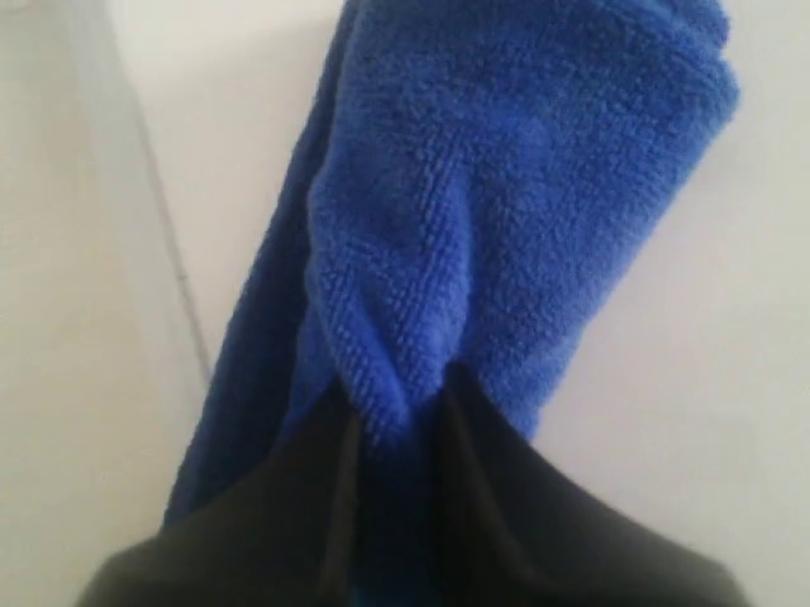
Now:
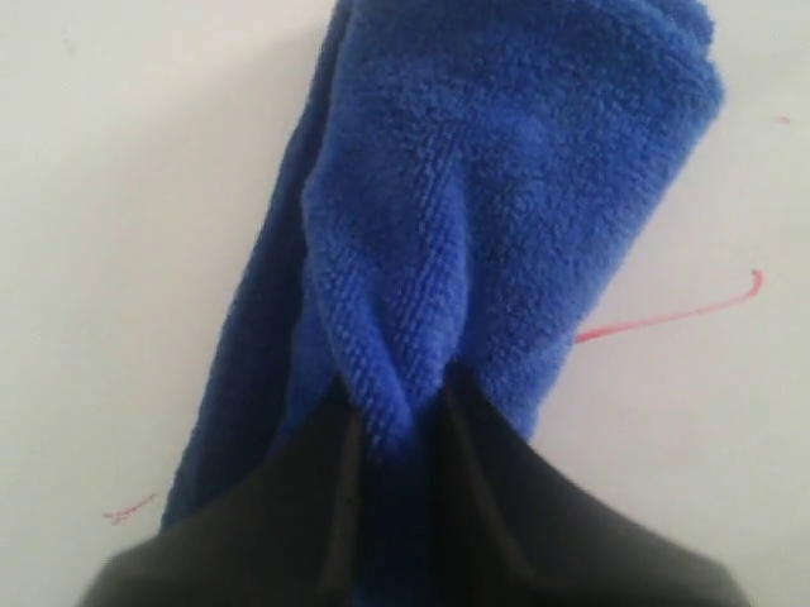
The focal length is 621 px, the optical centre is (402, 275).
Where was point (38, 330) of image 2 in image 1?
[777, 87]
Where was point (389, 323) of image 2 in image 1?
moved
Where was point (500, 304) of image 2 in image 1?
moved
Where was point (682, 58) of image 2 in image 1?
moved
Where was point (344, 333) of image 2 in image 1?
moved
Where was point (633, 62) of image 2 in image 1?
moved
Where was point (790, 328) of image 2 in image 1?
out of view
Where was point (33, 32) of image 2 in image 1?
out of view
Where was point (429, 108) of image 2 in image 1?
moved
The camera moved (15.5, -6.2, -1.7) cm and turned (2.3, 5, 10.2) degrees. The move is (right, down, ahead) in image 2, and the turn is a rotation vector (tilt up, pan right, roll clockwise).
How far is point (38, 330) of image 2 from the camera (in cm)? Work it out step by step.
Match in image 1: (777, 87)
Lens distortion: small
Without the rotation = (777, 87) rotated by (-2.3, -5, -10.2) degrees = (669, 66)
Parallax in x = 669 - 38 = 631 px
Pixels from centre = 669 - 402 = 267 px
Depth = (focal length * move right - pixels from centre * move ahead) / parallax = (621 * 15.5 - 267 * (-1.7)) / 631 = (9625.5 - (-453.9)) / 631 = 10079.4 / 631 = 16.0 cm
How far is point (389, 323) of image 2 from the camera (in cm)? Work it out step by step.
Match in image 1: it moved, so can't triangulate
Depth ~ 10.9 cm
